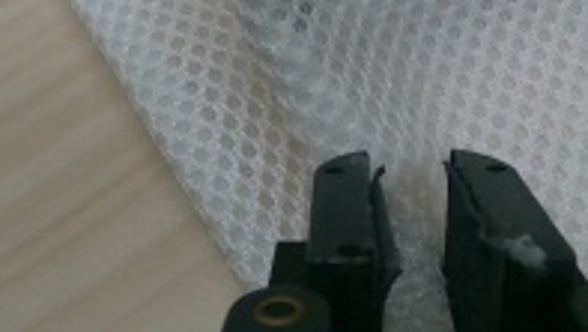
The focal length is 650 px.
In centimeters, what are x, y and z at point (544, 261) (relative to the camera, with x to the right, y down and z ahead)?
(2.9, 1.1, 7.1)

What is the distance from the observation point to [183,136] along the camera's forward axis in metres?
0.110

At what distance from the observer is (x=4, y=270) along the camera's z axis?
0.401 feet

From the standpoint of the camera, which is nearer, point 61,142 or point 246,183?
point 246,183

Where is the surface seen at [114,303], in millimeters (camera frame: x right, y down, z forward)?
(-31, 24, 118)

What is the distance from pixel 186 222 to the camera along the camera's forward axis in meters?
0.109

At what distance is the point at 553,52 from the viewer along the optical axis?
113 millimetres

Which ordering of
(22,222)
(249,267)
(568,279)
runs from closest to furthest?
(568,279) → (249,267) → (22,222)

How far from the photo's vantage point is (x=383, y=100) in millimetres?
112

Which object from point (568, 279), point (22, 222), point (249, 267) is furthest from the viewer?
point (22, 222)

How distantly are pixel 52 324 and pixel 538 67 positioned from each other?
0.097m

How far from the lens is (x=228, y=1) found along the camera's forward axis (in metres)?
0.124

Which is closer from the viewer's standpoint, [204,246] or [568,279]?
[568,279]

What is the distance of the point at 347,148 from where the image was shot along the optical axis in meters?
0.106

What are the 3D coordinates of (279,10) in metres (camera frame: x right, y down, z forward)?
(-0.002, -0.028, 0.116)

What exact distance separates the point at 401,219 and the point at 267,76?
36mm

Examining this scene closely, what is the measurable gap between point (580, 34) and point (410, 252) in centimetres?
5.4

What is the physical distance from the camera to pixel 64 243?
0.123 m

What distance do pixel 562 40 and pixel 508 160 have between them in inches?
1.08

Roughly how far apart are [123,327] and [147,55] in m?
0.048

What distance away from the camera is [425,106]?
111 millimetres
